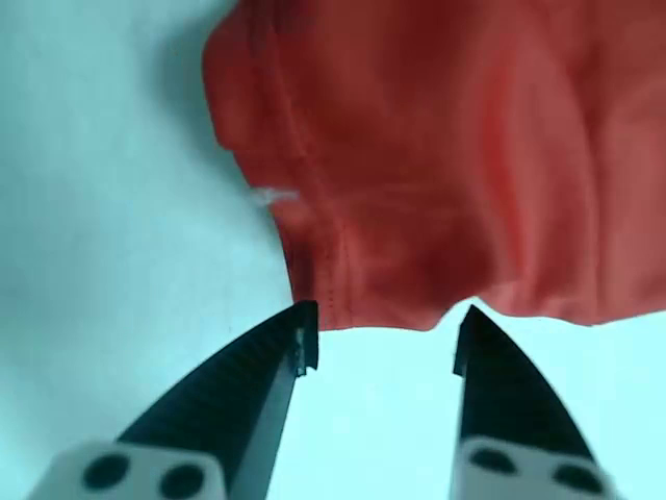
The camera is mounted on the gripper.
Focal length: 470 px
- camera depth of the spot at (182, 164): 12.5cm
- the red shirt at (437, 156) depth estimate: 11.5cm
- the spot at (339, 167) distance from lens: 12.0cm
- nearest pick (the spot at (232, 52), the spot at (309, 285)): The spot at (232, 52)
